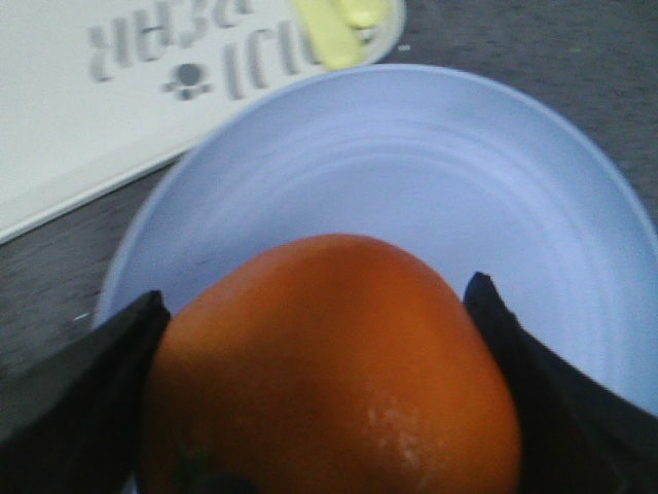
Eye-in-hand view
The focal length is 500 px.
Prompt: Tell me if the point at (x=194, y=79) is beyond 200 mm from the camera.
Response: Yes

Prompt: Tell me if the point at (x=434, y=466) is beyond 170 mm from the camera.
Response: No

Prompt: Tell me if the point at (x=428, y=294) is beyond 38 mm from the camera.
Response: Yes

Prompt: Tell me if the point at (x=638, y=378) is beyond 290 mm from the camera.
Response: No

